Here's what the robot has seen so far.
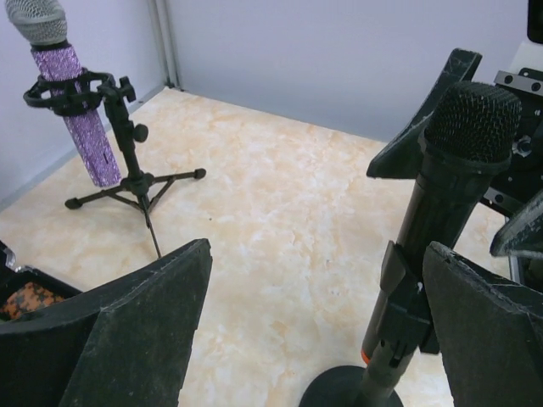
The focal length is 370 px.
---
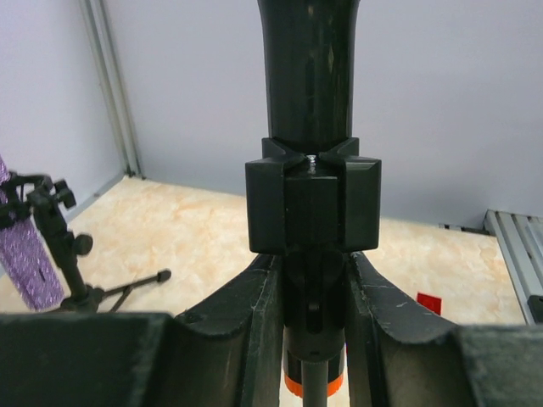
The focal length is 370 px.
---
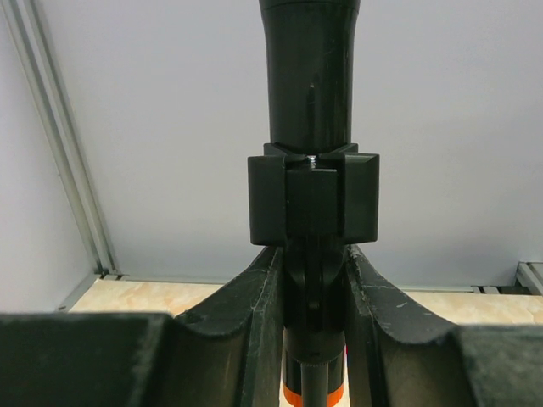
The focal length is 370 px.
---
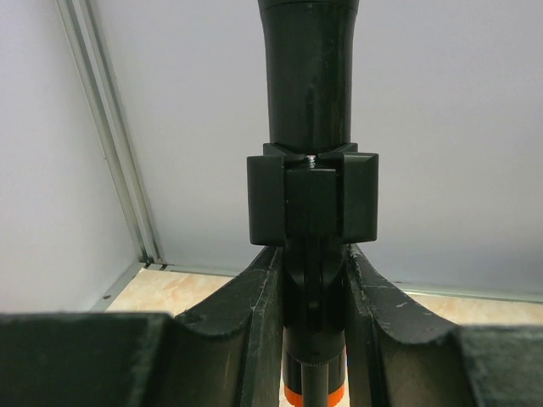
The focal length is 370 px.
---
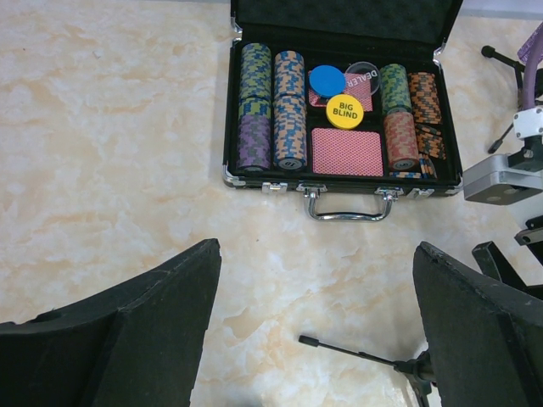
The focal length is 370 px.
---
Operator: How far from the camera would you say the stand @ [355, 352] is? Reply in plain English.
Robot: Roughly 385 millimetres from the viewpoint.
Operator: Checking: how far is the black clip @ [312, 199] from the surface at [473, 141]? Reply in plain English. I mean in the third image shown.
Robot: My estimate is 501 millimetres.
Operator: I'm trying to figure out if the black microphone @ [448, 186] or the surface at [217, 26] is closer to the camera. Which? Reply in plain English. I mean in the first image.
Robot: The black microphone @ [448, 186] is closer.
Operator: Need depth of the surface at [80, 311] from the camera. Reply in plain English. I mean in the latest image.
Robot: 84 millimetres or so.
